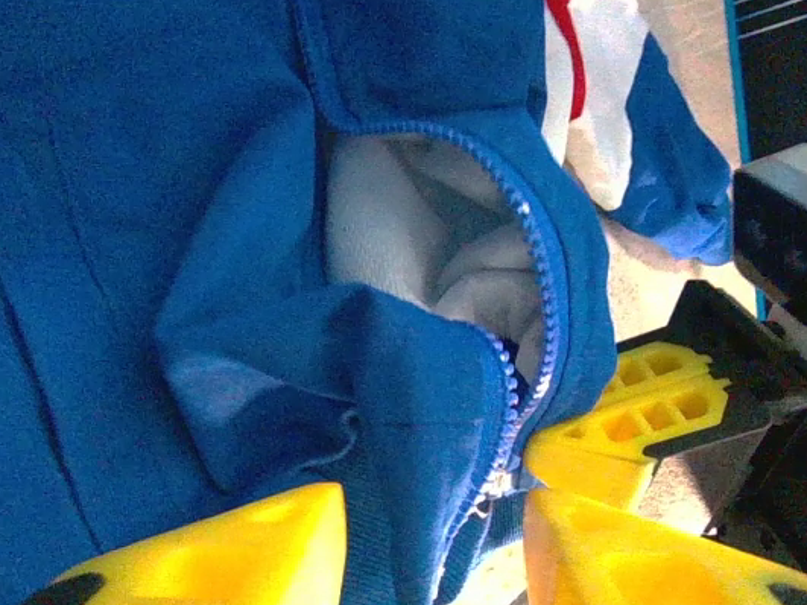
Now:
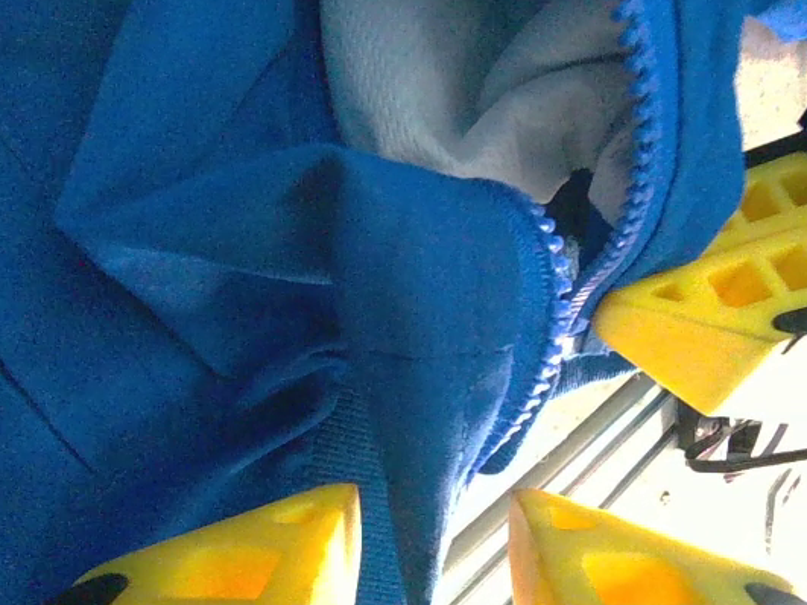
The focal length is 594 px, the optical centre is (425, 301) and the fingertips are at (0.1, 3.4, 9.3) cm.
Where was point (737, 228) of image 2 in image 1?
[618, 390]
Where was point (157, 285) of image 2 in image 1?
[201, 398]
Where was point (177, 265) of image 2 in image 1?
[224, 379]
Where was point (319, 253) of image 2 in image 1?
[341, 365]
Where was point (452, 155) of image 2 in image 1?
[433, 309]
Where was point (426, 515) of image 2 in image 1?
[419, 551]
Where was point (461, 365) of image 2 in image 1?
[446, 431]
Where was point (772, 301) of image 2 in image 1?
[642, 437]
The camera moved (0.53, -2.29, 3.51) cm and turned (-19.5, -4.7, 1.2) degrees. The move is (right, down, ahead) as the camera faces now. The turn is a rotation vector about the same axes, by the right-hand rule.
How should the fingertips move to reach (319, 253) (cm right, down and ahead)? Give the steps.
In image 1: (341, 365)
Lens distortion: small
Without the rotation = (341, 365) rotated by (19.5, 4.7, -1.2) degrees = (389, 162)
Shift in y = 162 - 253 = -91 px
Pixels from centre = 162 - 301 = -139 px
Depth = (focal length * move down - pixels from centre * move ahead) / shift = (594 * (-2.29) - (-139) * 3.51) / (-91) = (-1360.26 - (-487.89)) / (-91) = -872.37 / (-91) = 9.6 cm
Right of the camera = (x - centre x) * depth / focal length = (319 - 425) * 9.6 / 594 = -1.7 cm
Down from the camera = (y - centre y) * depth / focal length = (253 - 301) * 9.6 / 594 = -0.8 cm
From the fingertips = (right, down, depth) - fingertips = (-1.7, -0.8, 9.6) - (0.1, 3.4, 9.3) = (-1.8, -4.2, 0.3) cm
Between the fingers? no
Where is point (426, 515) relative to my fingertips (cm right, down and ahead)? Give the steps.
In image 1: (419, 551)
Lens distortion: small
Without the rotation = (419, 551) rotated by (19.5, 4.7, -1.2) degrees = (470, 335)
Shift in y = 335 - 515 = -180 px
Pixels from centre = 335 - 301 = 34 px
Depth = (focal length * move down - pixels from centre * move ahead) / shift = (594 * (-2.29) - 34 * 3.51) / (-180) = (-1360.26 - 119.34) / (-180) = -1479.6 / (-180) = 8.2 cm
Right of the camera = (x - centre x) * depth / focal length = (426 - 425) * 8.2 / 594 = 0.0 cm
Down from the camera = (y - centre y) * depth / focal length = (515 - 301) * 8.2 / 594 = 3.0 cm
From the fingertips = (right, down, depth) - fingertips = (0.0, 3.0, 8.2) - (0.1, 3.4, 9.3) = (-0.1, -0.4, -1.1) cm
Between the fingers? yes
